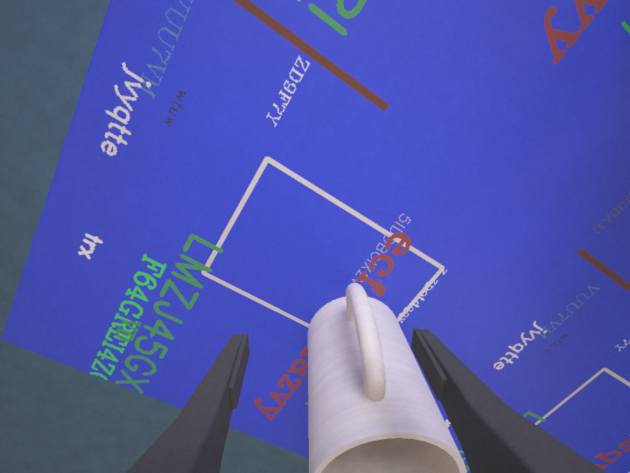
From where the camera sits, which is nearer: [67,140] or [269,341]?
[67,140]

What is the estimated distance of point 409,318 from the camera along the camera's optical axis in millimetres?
229

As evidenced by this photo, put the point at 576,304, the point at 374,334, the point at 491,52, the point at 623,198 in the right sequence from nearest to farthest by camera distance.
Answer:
the point at 374,334
the point at 491,52
the point at 623,198
the point at 576,304

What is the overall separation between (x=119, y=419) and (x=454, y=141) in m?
1.53

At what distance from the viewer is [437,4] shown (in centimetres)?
15.6

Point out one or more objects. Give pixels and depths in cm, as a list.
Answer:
- mug (371, 407): 13.3 cm

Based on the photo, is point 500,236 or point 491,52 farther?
point 500,236

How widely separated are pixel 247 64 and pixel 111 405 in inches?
56.65

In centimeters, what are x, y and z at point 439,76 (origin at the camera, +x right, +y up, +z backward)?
(7.3, 9.3, -16.8)

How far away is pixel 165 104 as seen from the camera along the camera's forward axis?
0.17 metres

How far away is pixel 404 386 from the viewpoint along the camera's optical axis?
14.5cm

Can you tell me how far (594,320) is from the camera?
0.770ft

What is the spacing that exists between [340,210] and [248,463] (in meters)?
1.52

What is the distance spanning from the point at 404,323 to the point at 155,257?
19.4cm

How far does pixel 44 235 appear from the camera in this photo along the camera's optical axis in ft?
0.64

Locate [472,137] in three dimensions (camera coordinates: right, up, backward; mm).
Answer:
(99, 62, -181)

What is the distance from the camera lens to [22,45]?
703 millimetres

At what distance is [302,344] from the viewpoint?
0.23 metres
